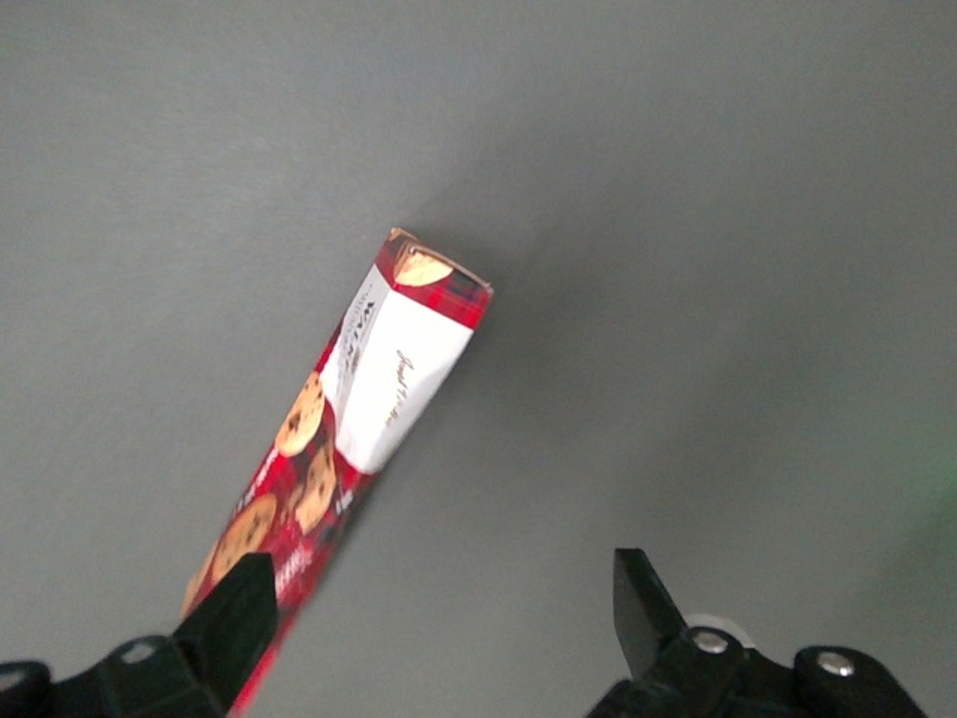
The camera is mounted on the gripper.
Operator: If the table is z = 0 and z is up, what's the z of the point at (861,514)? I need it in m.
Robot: 0.000 meters
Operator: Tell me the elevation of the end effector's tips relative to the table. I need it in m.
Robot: 0.189 meters
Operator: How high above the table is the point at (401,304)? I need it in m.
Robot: 0.082 meters
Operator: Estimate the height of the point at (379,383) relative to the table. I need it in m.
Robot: 0.084 meters
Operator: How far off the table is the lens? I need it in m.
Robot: 0.332 meters
